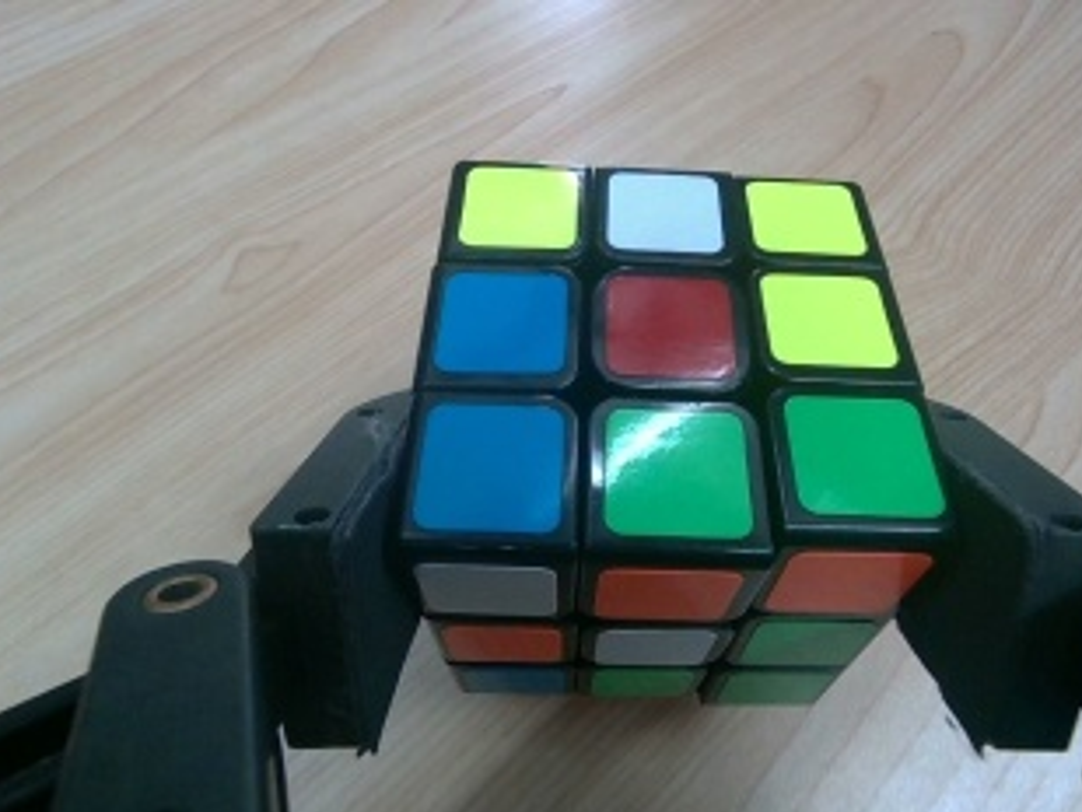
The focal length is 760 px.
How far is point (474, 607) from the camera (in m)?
0.084
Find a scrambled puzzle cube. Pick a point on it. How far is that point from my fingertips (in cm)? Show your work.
Where the fingertips would meet: pixel (646, 471), depth: about 11.4 cm
Scrambled puzzle cube: pixel (677, 523), depth: about 7.6 cm
Ahead = object depth - fingertip depth = 7.6 - 11.4 = -3.8 cm
Right of the fingertips: about 0.0 cm
Down from the fingertips: about 0.3 cm
Straight-line distance = sqrt(ahead^2 + right^2 + down^2) = sqrt((-3.8)^2 + 0.0^2 + 0.3^2) = 3.8 cm
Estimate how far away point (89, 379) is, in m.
0.166
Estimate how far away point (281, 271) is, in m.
0.184
